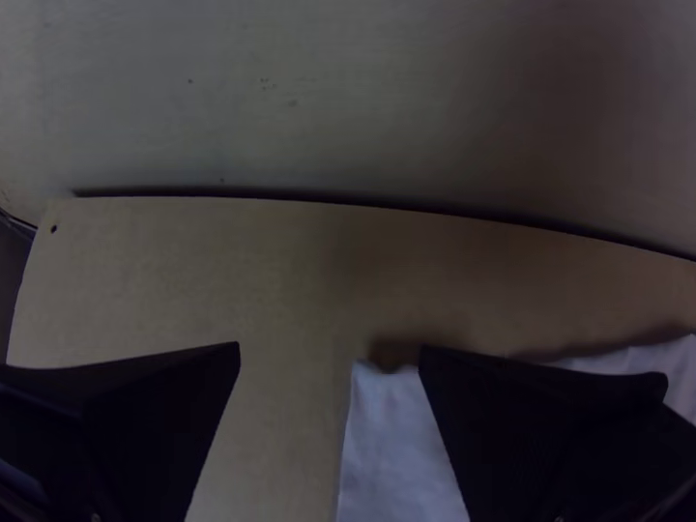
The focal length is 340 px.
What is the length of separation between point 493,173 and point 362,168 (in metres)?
0.08

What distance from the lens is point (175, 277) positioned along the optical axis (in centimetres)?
18.9

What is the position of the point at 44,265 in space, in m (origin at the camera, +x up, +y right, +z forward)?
(-0.003, -0.242, 0.185)

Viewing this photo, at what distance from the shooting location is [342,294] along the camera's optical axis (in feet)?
0.63

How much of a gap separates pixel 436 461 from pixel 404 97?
0.19 metres

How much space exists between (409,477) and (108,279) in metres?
0.22

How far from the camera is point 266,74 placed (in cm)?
13.5

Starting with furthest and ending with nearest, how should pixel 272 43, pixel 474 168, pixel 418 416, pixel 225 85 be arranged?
1. pixel 474 168
2. pixel 418 416
3. pixel 225 85
4. pixel 272 43

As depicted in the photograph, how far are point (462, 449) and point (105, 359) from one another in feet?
0.67

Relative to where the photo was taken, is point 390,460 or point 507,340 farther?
point 507,340

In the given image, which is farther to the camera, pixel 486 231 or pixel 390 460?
pixel 486 231

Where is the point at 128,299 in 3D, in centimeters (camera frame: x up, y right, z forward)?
(-2.4, -14.1, 18.1)

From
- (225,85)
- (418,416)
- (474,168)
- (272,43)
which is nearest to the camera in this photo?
(272,43)

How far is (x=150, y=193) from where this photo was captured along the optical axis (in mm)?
234

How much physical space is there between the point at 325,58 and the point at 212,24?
2.07 inches

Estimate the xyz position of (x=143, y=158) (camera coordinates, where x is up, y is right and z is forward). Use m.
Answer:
(0.072, -0.139, 0.190)

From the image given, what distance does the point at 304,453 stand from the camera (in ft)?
0.50

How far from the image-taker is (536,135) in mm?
156

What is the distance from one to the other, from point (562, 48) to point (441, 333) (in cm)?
16.4

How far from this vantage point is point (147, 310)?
0.18 m

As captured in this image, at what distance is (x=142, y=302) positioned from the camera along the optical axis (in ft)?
0.59

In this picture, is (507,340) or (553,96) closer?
(553,96)

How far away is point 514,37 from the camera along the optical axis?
0.341 ft
